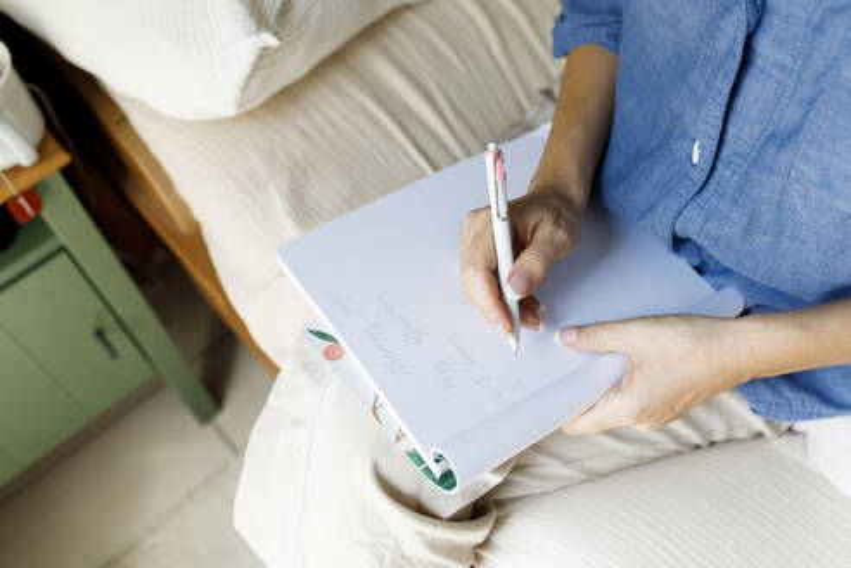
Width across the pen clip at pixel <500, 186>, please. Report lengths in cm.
0.5 cm
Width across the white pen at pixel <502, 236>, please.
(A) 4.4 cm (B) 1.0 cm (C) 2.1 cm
B
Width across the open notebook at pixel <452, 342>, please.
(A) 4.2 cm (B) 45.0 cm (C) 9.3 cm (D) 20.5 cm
D
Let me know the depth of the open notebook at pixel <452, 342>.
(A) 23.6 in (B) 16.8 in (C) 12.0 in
A
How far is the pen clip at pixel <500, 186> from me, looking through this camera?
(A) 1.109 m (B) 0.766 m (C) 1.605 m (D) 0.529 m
D
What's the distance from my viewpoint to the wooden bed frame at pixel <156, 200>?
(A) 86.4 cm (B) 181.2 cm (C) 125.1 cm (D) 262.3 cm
A
